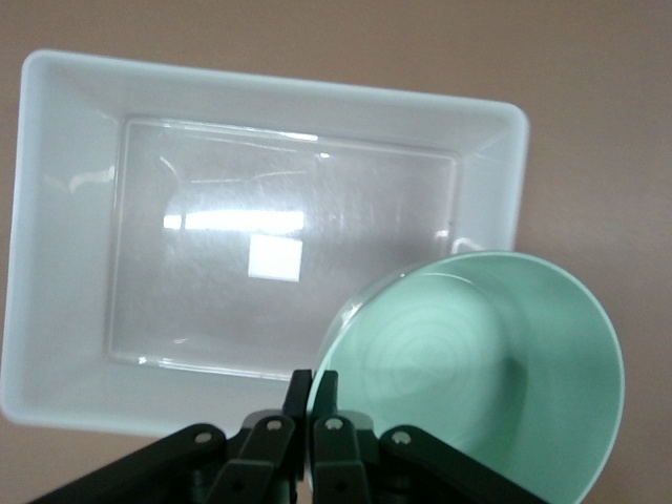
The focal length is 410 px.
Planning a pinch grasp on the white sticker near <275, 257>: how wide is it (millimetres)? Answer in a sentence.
I'd put it at 45 mm.
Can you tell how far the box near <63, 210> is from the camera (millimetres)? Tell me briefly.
292 mm, roughly.
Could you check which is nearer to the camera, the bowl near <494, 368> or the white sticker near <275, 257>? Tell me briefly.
The bowl.
